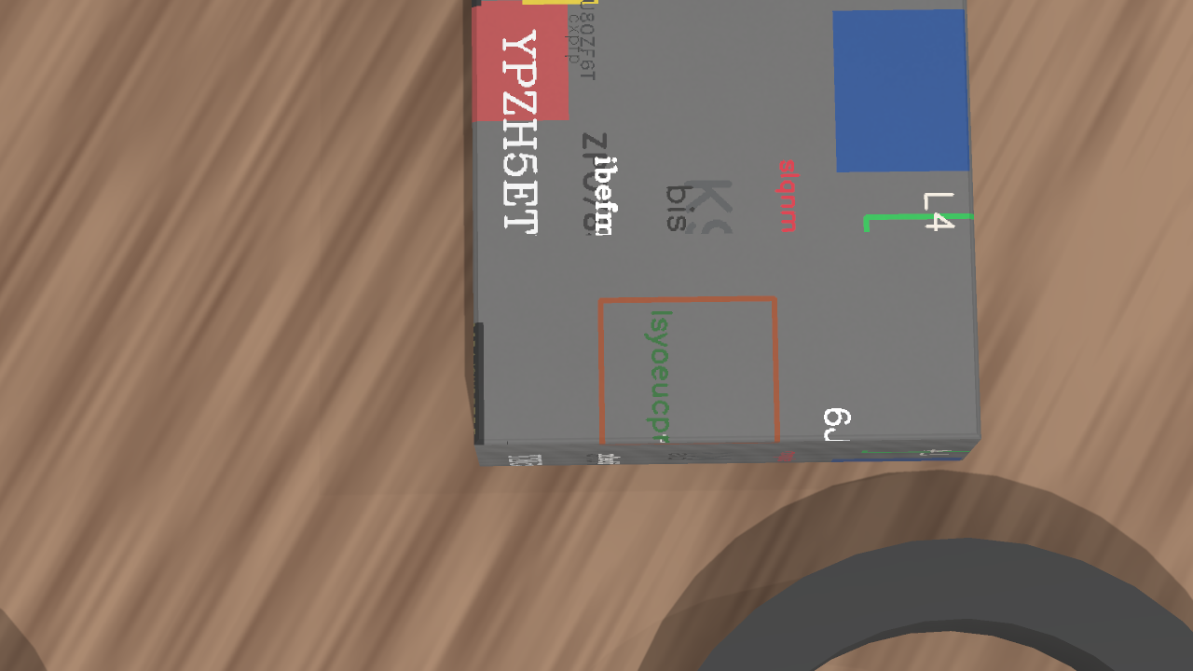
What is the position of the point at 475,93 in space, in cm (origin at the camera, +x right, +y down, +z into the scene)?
(-1.9, -3.7, 49.0)

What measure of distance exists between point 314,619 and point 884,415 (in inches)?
3.81

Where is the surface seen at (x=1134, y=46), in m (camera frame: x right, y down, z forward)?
(0.088, -0.047, 0.519)

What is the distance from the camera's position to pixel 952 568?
0.480m

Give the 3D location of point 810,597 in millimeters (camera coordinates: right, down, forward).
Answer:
(32, 40, 480)

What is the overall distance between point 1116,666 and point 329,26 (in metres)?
0.164

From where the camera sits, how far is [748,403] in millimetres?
482

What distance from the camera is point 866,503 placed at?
1.661ft

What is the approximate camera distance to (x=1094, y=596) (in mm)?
480

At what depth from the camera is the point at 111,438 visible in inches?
20.00

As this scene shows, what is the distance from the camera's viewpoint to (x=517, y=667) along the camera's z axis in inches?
19.75

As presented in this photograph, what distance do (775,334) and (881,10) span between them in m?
0.054

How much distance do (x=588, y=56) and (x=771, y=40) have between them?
0.093ft

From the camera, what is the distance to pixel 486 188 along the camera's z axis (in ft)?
1.600

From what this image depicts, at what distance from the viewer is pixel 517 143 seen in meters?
0.489

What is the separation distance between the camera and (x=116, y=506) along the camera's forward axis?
1.660ft

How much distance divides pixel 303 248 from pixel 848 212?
0.296 ft

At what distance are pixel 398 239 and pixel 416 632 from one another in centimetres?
6.4
